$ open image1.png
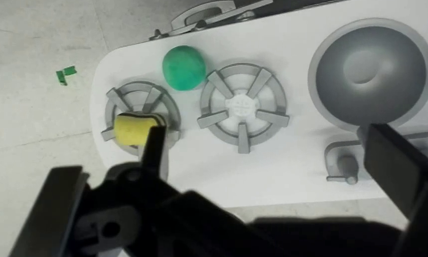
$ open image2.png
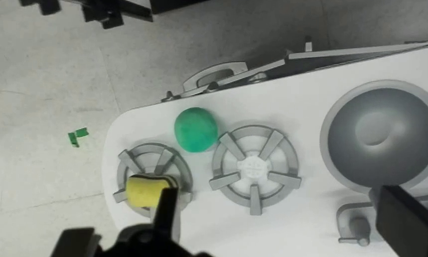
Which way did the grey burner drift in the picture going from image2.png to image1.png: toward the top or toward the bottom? toward the top
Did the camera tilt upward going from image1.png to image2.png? yes
